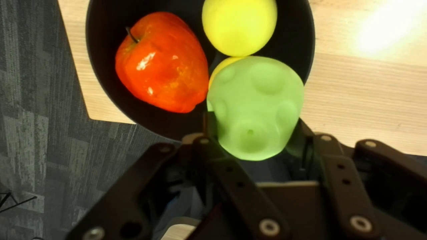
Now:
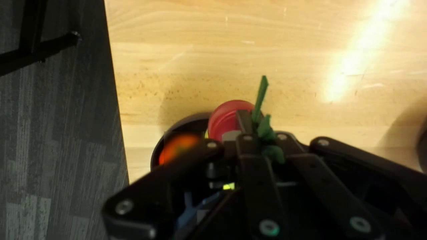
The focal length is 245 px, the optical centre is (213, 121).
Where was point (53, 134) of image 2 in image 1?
[44, 45]
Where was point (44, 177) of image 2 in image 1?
[39, 93]
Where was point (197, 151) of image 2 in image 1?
on the gripper
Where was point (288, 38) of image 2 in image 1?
out of view
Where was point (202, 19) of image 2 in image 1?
out of view
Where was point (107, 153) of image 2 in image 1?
hidden
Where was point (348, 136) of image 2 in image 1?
out of view
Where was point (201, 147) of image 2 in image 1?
on the gripper
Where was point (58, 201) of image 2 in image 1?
[56, 121]
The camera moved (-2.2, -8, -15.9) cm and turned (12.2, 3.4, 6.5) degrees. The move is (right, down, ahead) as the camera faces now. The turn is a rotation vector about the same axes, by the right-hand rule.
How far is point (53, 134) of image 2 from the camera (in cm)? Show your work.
In image 1: (44, 45)
Lens distortion: small
Corrected for the turn = (44, 45) rotated by (-12.2, -3.4, -6.5) degrees = (23, 118)
Disparity in x = 23 − 53 = -30 px
Pixels from centre = 23 − 213 = -190 px
Depth = (focal length × move right − pixels from centre × move ahead) / disparity = (245 × (-2.2) − (-190) × (-15.9)) / (-30) = (-539 − 3021) / (-30) = -3560 / (-30) = 118.7 cm
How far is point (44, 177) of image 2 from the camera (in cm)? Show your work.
In image 1: (39, 93)
Lens distortion: small
Corrected for the turn = (39, 93) rotated by (-12.2, -3.4, -6.5) degrees = (16, 167)
Disparity in x = 16 − 44 = -28 px
Pixels from centre = 16 − 213 = -197 px
Depth = (focal length × move right − pixels from centre × move ahead) / disparity = (245 × (-2.2) − (-197) × (-15.9)) / (-28) = (-539 − 3132.3) / (-28) = -3671.3 / (-28) = 131.1 cm
